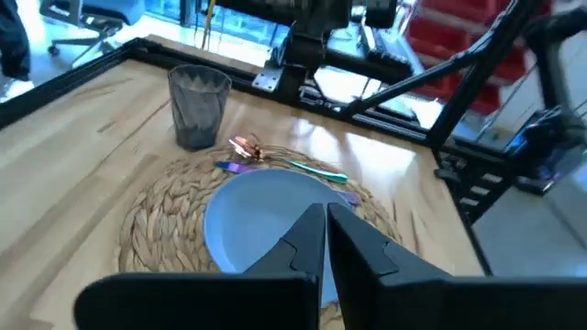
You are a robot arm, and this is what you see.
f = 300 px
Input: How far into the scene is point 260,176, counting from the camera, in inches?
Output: 16.4 inches
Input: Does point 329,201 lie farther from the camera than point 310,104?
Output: Nope
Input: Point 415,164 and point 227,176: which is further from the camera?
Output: Point 415,164
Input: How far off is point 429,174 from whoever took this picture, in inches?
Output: 24.1 inches
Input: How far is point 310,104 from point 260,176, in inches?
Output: 12.5 inches
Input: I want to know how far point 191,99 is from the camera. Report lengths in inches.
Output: 16.6 inches
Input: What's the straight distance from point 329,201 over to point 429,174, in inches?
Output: 11.6 inches
